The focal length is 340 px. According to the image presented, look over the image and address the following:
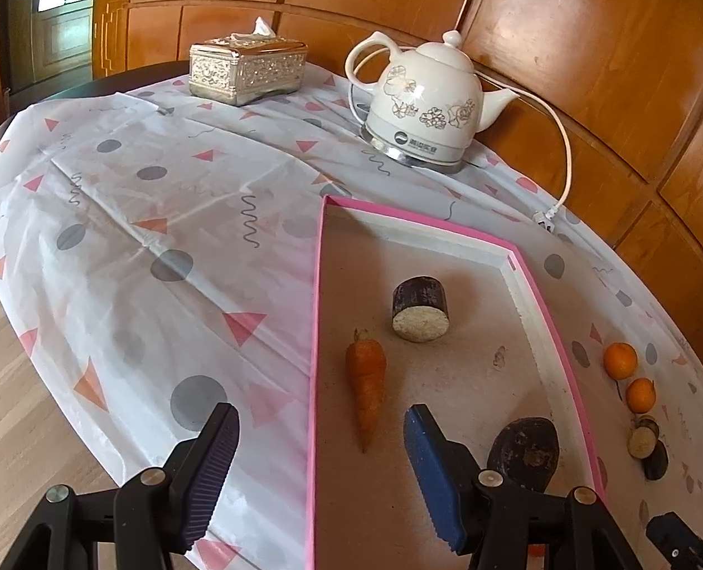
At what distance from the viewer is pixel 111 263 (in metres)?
0.196

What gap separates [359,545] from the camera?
5.01 inches

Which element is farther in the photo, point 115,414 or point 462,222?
point 462,222

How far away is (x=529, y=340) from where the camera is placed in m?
0.258

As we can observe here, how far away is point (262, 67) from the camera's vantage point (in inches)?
16.95

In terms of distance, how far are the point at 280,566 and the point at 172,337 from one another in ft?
0.459

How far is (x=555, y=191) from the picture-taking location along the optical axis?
18.78 inches

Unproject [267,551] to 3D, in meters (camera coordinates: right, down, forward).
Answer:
(-0.038, 0.130, 0.127)

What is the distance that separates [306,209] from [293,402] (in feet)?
0.589

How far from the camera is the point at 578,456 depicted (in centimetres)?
17.6

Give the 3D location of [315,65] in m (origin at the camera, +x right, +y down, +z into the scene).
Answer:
(-0.059, -0.440, 0.580)

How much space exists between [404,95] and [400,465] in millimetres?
398

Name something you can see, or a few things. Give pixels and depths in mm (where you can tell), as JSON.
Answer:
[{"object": "small carrot", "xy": [366, 386], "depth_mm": 175}, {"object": "pink-rimmed tray", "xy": [323, 288]}, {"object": "dark oval fruit", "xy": [527, 447], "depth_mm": 160}]

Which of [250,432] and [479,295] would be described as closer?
[250,432]

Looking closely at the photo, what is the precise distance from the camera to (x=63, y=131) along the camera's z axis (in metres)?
0.308

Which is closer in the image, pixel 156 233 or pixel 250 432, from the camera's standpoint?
pixel 250 432

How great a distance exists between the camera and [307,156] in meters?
0.367

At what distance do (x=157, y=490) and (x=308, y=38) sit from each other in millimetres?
748
